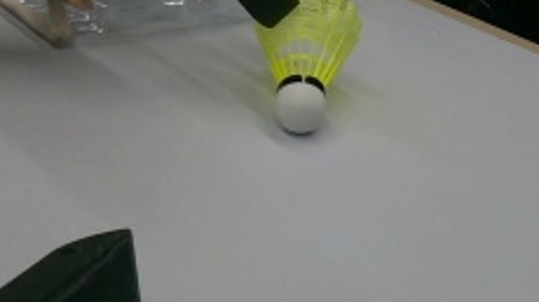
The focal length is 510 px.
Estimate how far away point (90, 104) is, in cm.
26.4
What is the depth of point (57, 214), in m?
0.20
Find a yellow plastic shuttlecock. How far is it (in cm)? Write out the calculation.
Pixel: (308, 45)
Edge pixels: (259, 35), (336, 69)
Size in the image = √((336 − 259)² + (69 − 35)²) = 84 px
Actual size ≈ 4.8 cm
Depth = focal length × actual size ÷ size in the image = 510 × 4.8 ÷ 84 = 29.1 cm
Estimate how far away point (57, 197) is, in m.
0.20
